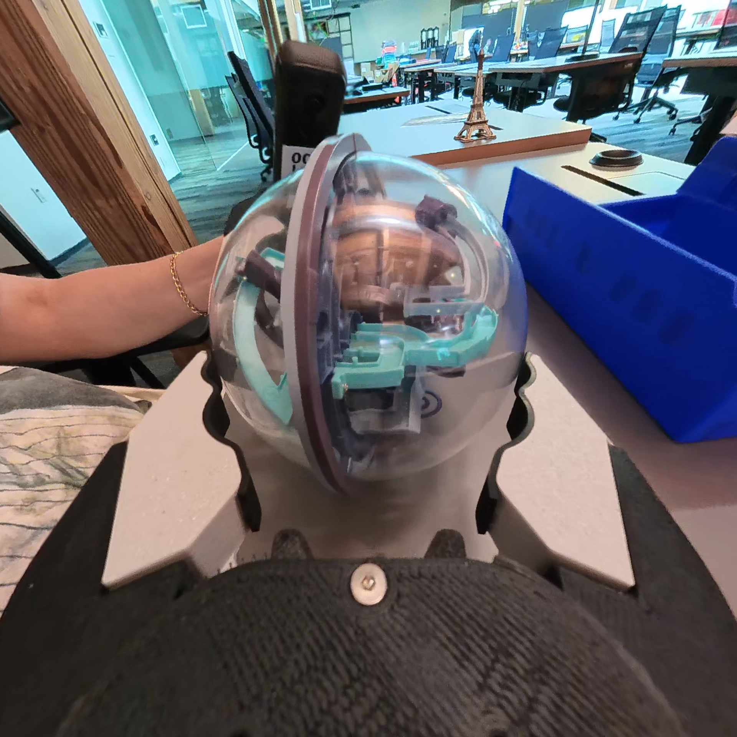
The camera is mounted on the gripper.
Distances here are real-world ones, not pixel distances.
The Euclidean distance from the point at 651,46 to the point at 82,325 measures 614.3 cm.
From the lens, the point at 82,325 is about 33.5 cm away.
The real-world distance between the point at 263,523 and the point at 708,415 is approximately 26.0 cm.
The z-distance from the camera to the point at 327,520 is 18.3 cm.
